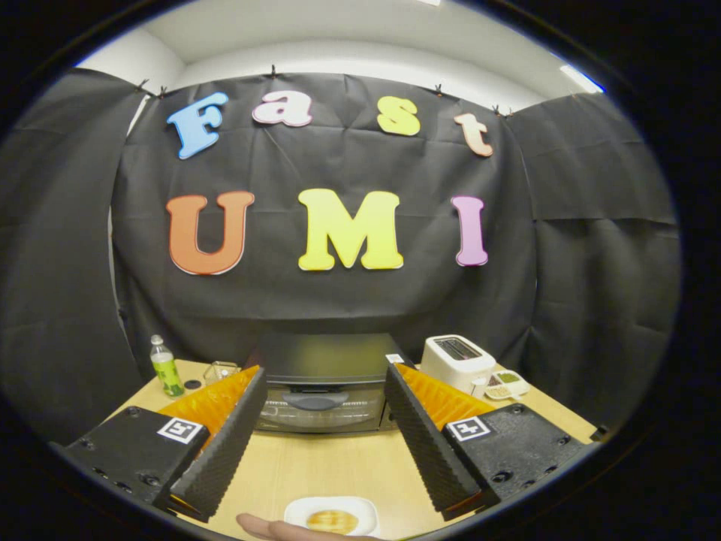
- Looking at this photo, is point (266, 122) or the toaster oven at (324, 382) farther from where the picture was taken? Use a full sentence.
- Of point (266, 122) and the toaster oven at (324, 382), the more remote from the camera is point (266, 122).
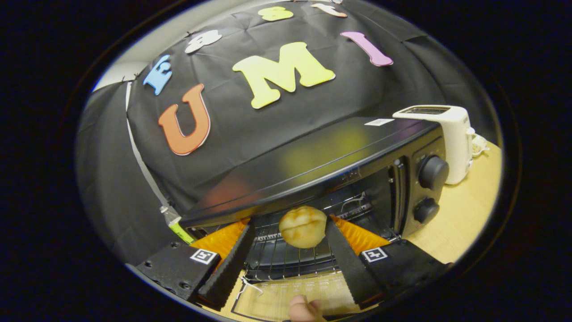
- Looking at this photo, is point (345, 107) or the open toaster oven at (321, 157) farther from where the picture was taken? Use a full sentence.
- Of point (345, 107) and the open toaster oven at (321, 157), the more remote from the camera is point (345, 107).
